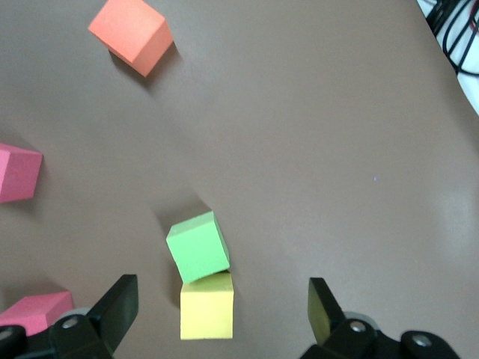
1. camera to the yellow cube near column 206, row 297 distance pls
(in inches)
13.6 inches.
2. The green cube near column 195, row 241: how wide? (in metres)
0.062 metres.
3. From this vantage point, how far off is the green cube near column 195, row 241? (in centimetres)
34.0 centimetres.
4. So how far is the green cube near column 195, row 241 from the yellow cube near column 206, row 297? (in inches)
2.7 inches.
